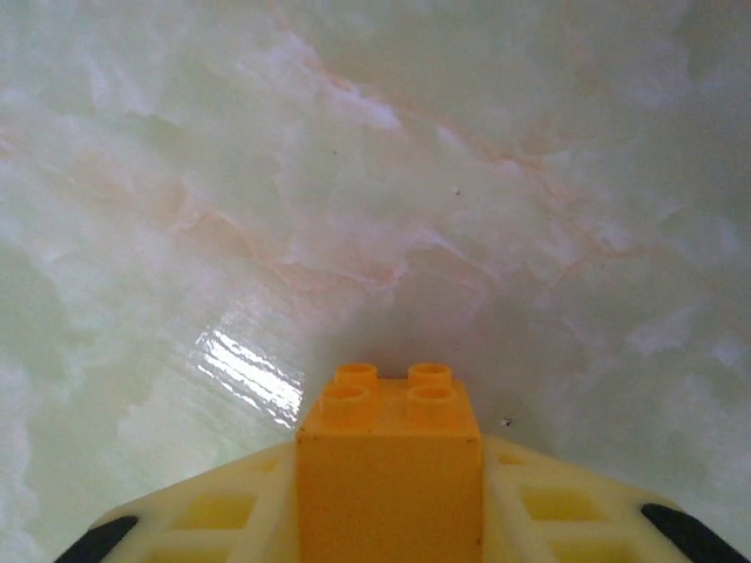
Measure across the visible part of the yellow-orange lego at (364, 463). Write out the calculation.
True size: about 3.2 cm
Edges: (296, 463), (484, 463)
Apparent size = 484 - 296 = 188 px
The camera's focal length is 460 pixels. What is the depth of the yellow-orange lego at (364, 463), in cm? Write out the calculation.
Distance from the camera = focal length * true size / apparent size = 460 * 3.2 / 188 = 7.8 cm
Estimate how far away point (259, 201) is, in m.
0.109
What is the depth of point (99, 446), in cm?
12.0
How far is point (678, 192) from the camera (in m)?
0.097
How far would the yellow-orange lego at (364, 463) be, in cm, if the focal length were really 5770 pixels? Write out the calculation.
Distance from the camera = focal length * true size / apparent size = 5770 * 3.2 / 188 = 98.2 cm
